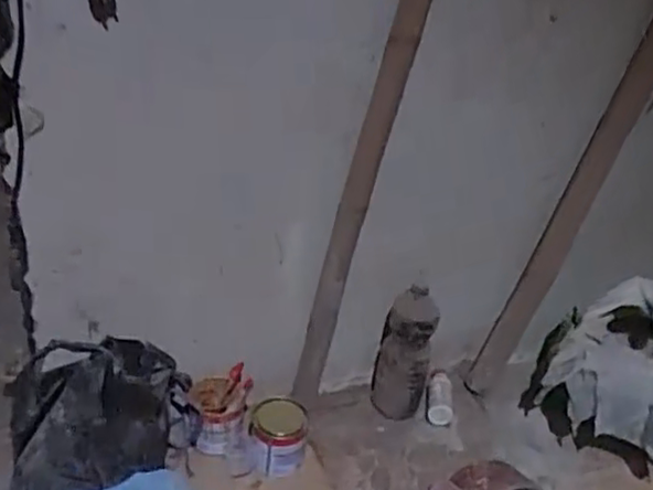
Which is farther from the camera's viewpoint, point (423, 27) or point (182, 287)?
point (182, 287)

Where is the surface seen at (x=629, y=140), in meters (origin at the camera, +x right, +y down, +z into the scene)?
(0.622, -0.214, 1.489)

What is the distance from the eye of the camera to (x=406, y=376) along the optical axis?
1482 millimetres

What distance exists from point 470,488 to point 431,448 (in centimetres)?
13.1

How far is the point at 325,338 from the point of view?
150.5cm

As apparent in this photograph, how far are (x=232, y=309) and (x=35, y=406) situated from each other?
43.5cm

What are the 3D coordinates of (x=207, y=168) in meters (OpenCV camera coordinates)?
(-0.209, -0.135, 1.286)

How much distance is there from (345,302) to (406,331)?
137mm

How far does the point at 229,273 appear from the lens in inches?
55.29

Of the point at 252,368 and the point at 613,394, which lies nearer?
the point at 613,394

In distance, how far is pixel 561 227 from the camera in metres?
1.51

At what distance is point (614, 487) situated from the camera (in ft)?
4.78

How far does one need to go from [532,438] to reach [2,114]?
167.7 cm

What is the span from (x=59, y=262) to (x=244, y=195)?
1.237 ft

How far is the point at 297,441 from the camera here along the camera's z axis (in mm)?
1347

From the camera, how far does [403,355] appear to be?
1464mm

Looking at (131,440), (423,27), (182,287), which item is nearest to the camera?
(423,27)

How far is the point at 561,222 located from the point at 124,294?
2.925 ft

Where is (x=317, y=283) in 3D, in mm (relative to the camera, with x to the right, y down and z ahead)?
(-18, 75, 1442)

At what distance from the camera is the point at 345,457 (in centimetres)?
140.0

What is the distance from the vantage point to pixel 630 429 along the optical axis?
1350 millimetres

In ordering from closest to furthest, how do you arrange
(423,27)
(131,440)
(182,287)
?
1. (423,27)
2. (131,440)
3. (182,287)

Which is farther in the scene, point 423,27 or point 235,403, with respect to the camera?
point 235,403
